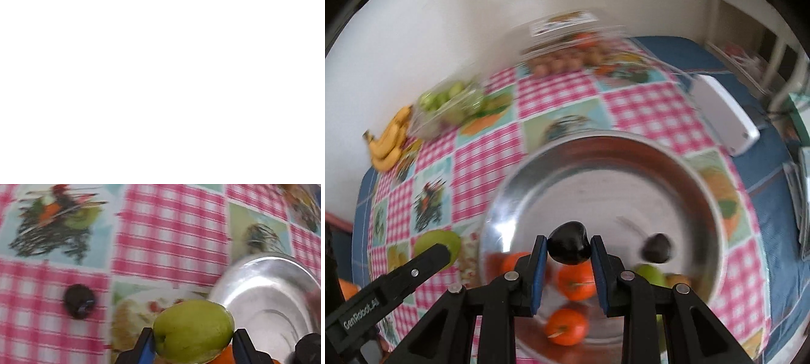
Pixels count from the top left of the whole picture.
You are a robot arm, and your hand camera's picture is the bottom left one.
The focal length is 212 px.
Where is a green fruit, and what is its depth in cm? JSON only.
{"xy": [194, 331], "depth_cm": 9.6}
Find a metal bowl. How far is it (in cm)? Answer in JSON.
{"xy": [274, 283], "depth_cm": 24.7}
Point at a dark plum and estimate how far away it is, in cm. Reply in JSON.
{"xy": [79, 301], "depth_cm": 13.9}
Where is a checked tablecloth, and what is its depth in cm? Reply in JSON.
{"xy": [168, 228], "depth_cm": 21.0}
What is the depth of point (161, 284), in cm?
19.1
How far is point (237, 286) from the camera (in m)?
0.215
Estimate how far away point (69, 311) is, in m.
0.137
